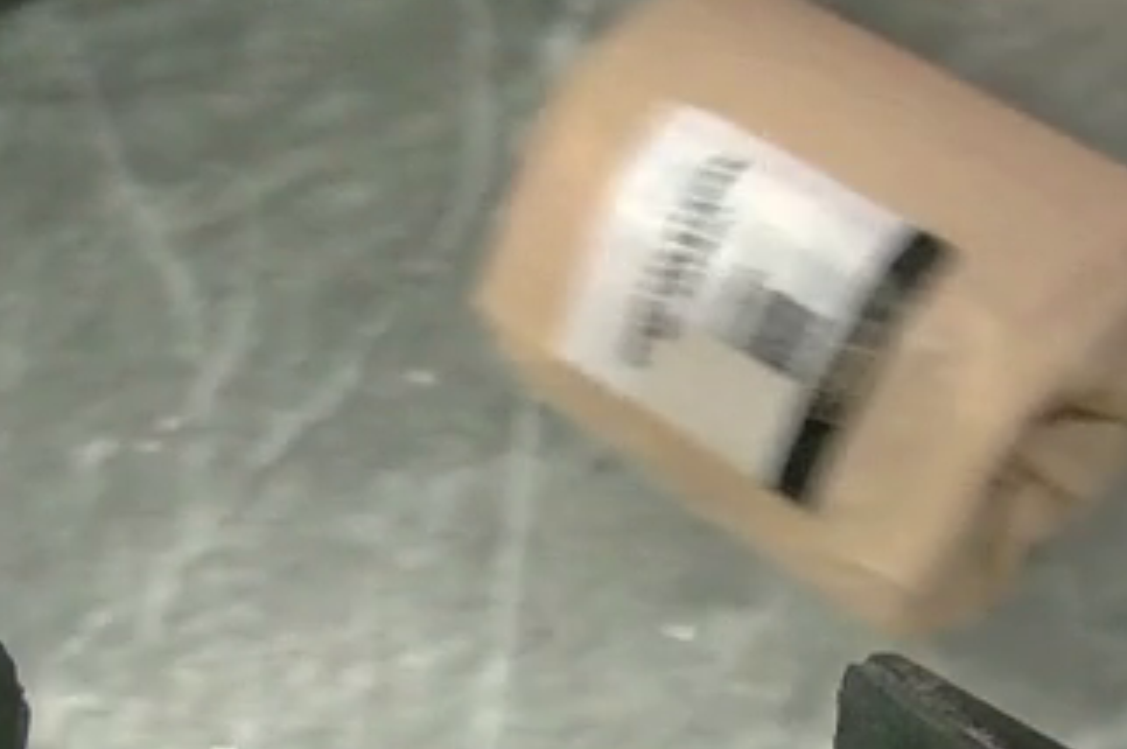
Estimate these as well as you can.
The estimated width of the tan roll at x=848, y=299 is 10.3 cm.
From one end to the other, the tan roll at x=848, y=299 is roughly 14.8 cm.
